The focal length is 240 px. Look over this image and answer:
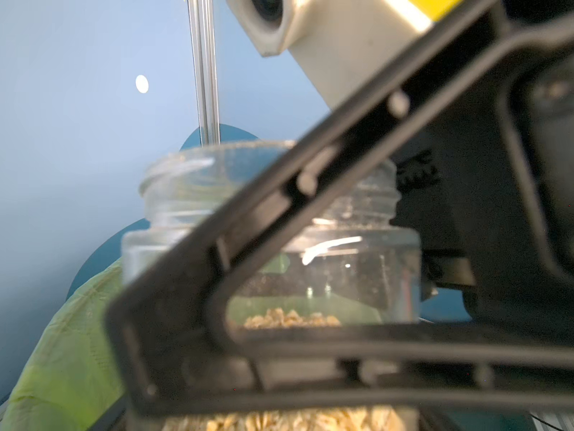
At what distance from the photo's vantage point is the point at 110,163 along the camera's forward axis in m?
0.34

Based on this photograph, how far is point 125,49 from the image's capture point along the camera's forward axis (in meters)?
0.33

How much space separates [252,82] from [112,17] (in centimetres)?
23.8

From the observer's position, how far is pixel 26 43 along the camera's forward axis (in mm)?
236

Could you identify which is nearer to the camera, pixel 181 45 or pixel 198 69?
pixel 181 45

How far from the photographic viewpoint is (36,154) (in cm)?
25.8

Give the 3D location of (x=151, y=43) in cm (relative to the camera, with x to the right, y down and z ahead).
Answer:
(-20.9, -24.4, 36.7)

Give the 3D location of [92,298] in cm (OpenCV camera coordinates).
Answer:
(-15.4, 6.1, 17.3)

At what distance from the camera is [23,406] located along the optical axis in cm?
11.5

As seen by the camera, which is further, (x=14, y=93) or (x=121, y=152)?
(x=121, y=152)

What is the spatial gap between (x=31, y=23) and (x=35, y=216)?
7.53 inches

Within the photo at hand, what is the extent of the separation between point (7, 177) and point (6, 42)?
0.403 feet

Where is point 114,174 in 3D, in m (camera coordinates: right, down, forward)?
(-0.266, -0.059, 0.352)

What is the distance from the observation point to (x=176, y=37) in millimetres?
407

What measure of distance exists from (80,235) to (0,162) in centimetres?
12.2

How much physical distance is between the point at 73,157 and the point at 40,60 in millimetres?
98

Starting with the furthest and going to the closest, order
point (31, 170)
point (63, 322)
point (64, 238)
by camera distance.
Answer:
point (64, 238) > point (31, 170) > point (63, 322)

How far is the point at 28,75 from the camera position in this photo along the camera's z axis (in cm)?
24.1

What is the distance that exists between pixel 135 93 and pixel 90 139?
0.321 feet

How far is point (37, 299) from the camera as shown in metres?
0.28

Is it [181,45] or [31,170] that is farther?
[181,45]

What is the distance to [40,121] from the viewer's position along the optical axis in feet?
0.84

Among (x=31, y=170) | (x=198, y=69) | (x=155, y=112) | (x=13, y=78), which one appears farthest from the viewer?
(x=198, y=69)
